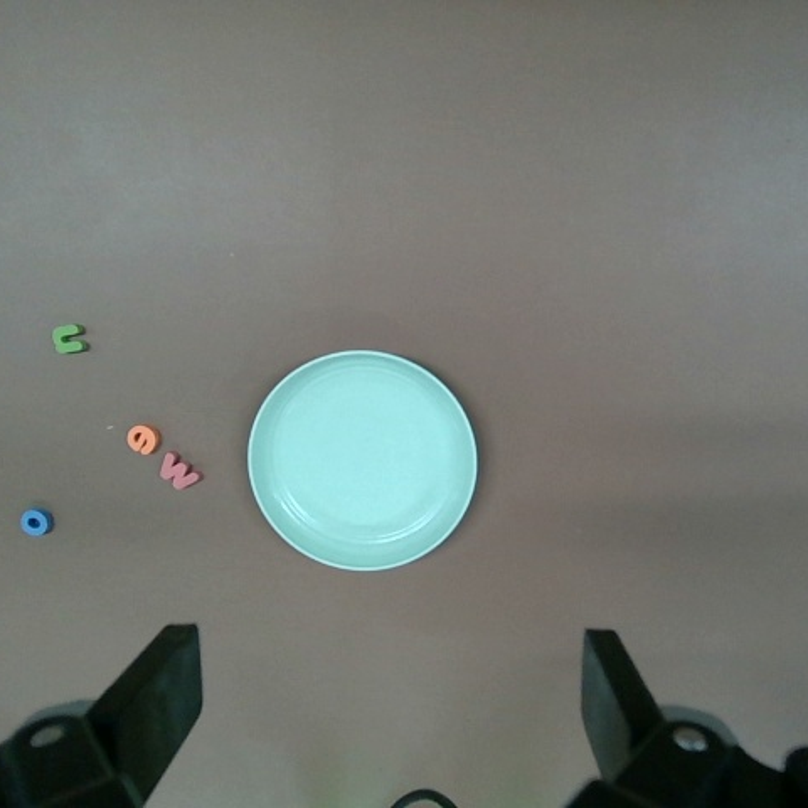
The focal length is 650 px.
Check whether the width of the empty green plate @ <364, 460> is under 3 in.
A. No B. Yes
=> A
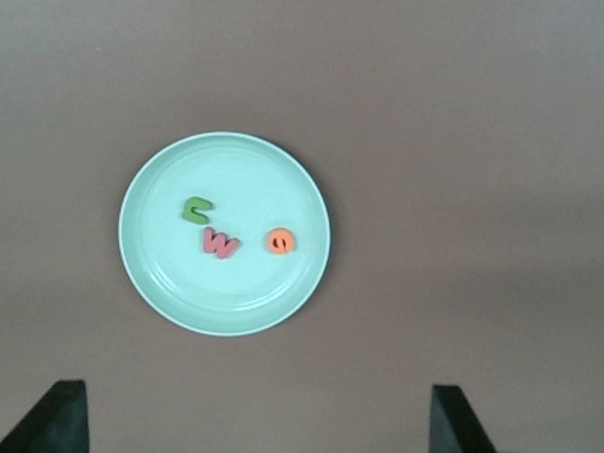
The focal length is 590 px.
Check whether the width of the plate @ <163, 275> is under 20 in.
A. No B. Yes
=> B
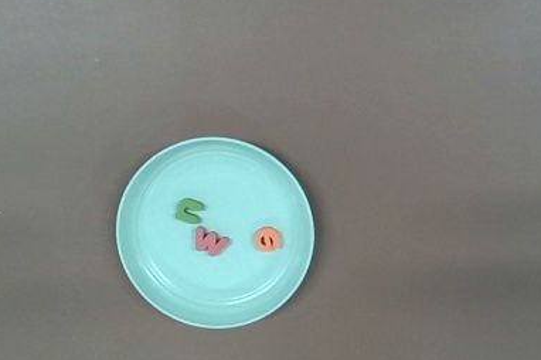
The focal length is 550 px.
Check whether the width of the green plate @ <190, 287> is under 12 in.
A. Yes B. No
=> A
